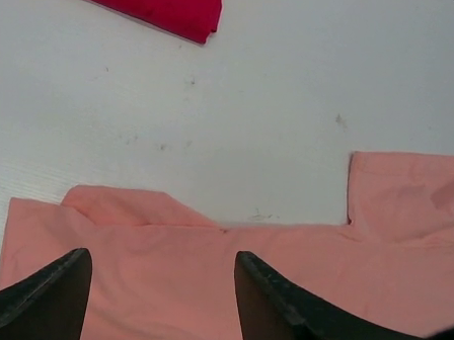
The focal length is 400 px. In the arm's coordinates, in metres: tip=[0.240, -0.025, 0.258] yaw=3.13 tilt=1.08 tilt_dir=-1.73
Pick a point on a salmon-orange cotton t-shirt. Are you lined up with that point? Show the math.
Salmon-orange cotton t-shirt: pixel (414, 266)
Spot straight below the gripper: (103, 273)
Gap right in the picture ≈ 0.370 m
Gap up in the picture ≈ 0.012 m
Picture right, in the arm's axes = (cos(yaw), sin(yaw)) = (cos(3.13), sin(3.13)) = (-1.000, 0.012)
Picture up, in the arm's axes = (-sin(yaw), cos(yaw)) = (-0.012, -1.000)
Move = gap right · picture right + gap up · picture up = 0.370 · (-1.000, 0.012) + 0.012 · (-0.012, -1.000) = (-0.370, -0.008) m
New position = tip + move = (0.240, -0.025) + (-0.370, -0.008) = (-0.130, -0.033) m
Length of the move = √((-0.370)² + (-0.008)²) = 0.370 m
Lined up (within 0.02 m)? 0.370 ≥ 0.02, so no
